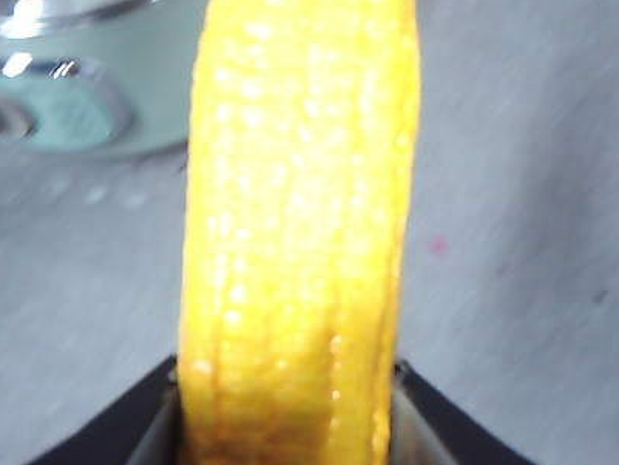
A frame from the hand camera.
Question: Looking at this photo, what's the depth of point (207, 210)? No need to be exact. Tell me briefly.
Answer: In this image, the depth of point (207, 210) is roughly 10 centimeters.

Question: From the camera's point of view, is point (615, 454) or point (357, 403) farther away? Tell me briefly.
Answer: Between point (357, 403) and point (615, 454), the one lying at greater depth is point (615, 454).

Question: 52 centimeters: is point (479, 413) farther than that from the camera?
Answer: Nope

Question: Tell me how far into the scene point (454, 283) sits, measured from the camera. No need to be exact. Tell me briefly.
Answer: The distance from the camera to point (454, 283) is 39 centimeters.

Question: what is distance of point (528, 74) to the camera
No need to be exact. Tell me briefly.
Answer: The depth of point (528, 74) is 43 centimeters.

